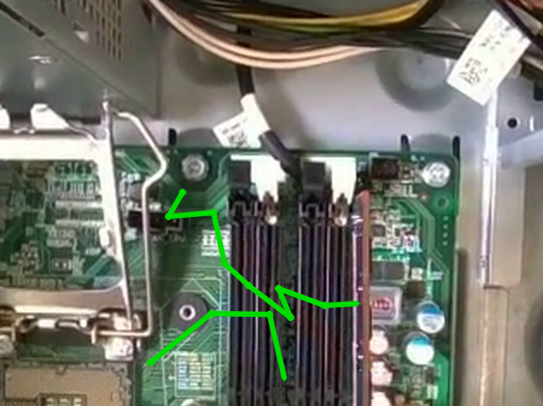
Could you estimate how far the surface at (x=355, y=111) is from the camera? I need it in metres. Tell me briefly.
About 0.217 meters.

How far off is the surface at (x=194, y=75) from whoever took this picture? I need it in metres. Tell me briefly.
About 0.220 meters from the camera.

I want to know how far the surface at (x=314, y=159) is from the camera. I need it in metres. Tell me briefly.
0.205 meters or so.

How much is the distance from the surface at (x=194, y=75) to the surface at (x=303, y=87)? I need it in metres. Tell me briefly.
Best guess: 0.034 meters.

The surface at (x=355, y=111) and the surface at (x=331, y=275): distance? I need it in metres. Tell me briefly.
About 0.054 meters.

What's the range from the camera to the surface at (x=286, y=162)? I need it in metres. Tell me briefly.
0.197 meters or so.

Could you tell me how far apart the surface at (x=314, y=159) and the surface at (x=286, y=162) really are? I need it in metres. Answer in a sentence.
The distance is about 0.012 meters.

